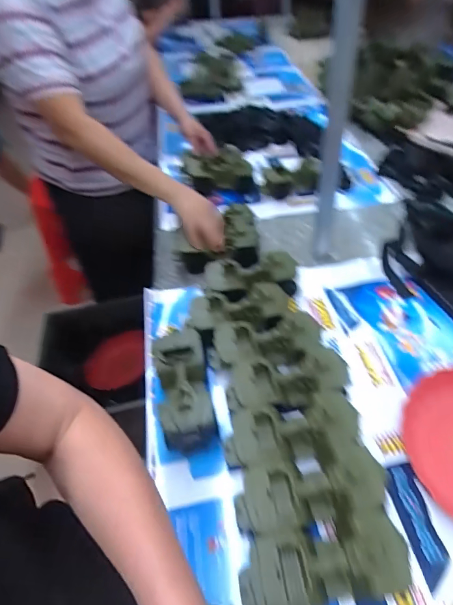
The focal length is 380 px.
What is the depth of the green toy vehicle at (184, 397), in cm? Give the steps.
Opposite edges: (172, 329), (192, 451)
True size ≈ 19.2 cm
Size in pixels = √((192 − 172)² + (451 − 329)²) = 124 px
Distance = focal length × true size / size in pixels = 380 × 19.2 / 124 = 58.8 cm
